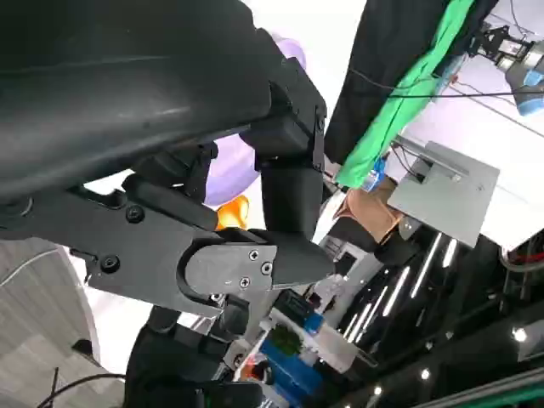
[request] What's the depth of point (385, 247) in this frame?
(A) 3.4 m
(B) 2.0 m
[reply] B
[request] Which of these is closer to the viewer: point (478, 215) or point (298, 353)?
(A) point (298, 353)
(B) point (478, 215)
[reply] B
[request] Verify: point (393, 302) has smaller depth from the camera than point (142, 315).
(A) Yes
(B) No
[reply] B
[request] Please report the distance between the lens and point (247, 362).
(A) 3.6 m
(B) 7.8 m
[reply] A
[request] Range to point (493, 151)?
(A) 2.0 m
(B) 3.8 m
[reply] A
